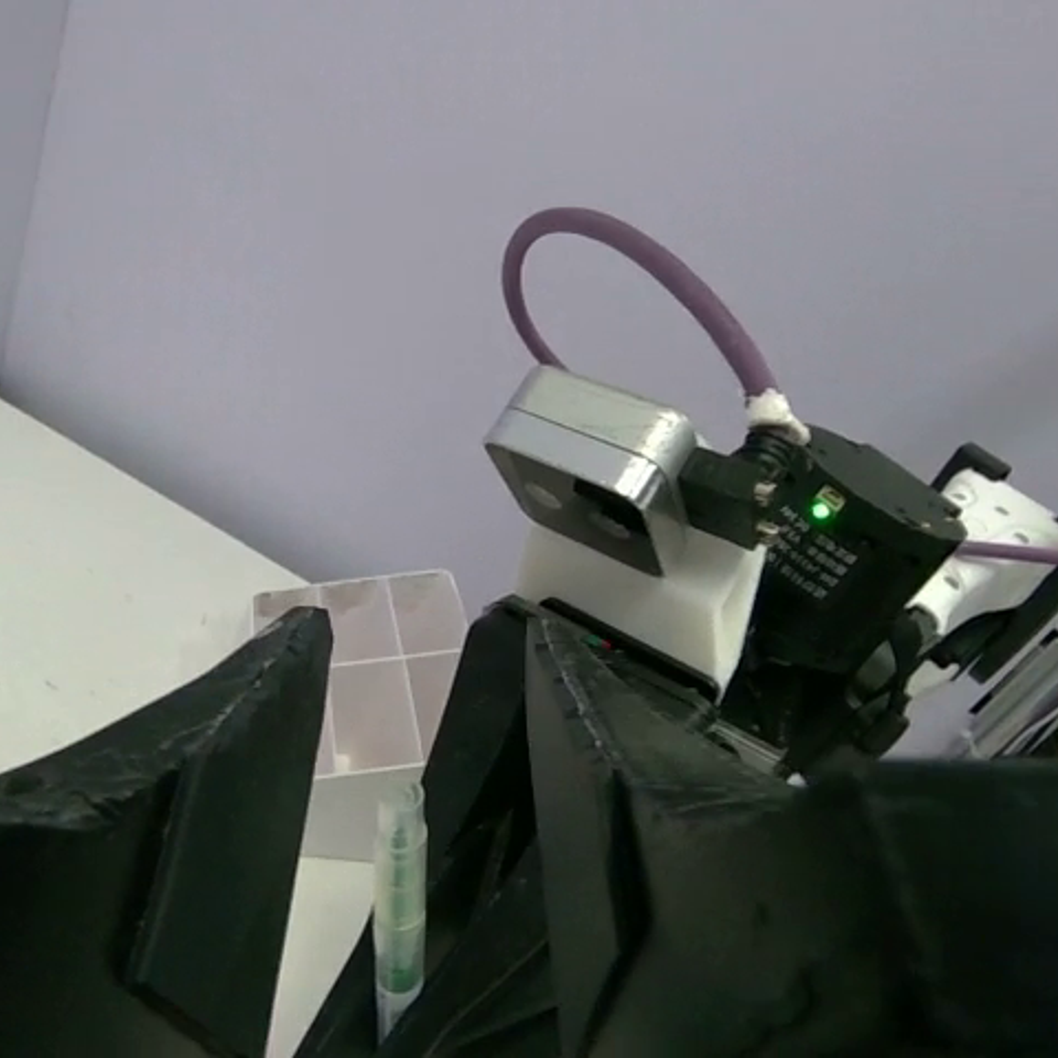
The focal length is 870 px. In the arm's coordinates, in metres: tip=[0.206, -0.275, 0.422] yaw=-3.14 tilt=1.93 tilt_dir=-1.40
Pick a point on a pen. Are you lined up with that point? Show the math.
Pen: pixel (397, 904)
Where the gripper would land if lowered straight down: below the image
Error right in the image ~ 0.023 m
Error up in the image ~ 0.003 m
Image right, in the arm's axes = (cos(yaw), sin(yaw)) = (cos(-3.14), sin(-3.14)) = (-1.000, -0.002)
Image up, in the arm's axes = (-sin(yaw), cos(yaw)) = (0.002, -1.000)
Move = error right * image right + error up * image up = 0.023 * (-1.000, -0.002) + 0.003 * (0.002, -1.000) = (-0.023, -0.003) m
Goal = tip + move = (0.206, -0.275) + (-0.023, -0.003) = (0.183, -0.278) m
Distance to move = sqrt((-0.023)**2 + (-0.003)**2) = 0.023 m
Lined up (within 0.02 m)? 0.023 >= 0.02, so no
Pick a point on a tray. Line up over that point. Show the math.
Tray: pixel (342, 812)
Where the gripper would land if lowered straight down: below the image
Error right in the image ~ 0.070 m
Error up in the image ~ 0.290 m
Image right, in the arm's axes = (cos(yaw), sin(yaw)) = (cos(-3.14), sin(-3.14)) = (-1.000, -0.002)
Image up, in the arm's axes = (-sin(yaw), cos(yaw)) = (0.002, -1.000)
Move = error right * image right + error up * image up = 0.070 * (-1.000, -0.002) + 0.290 * (0.002, -1.000) = (-0.069, -0.290) m
Goal = tip + move = (0.206, -0.275) + (-0.069, -0.290) = (0.137, -0.565) m
Distance to move = sqrt((-0.069)**2 + (-0.290)**2) = 0.298 m
Lined up to begin with (within 0.02 m)? 0.298 >= 0.02, so no
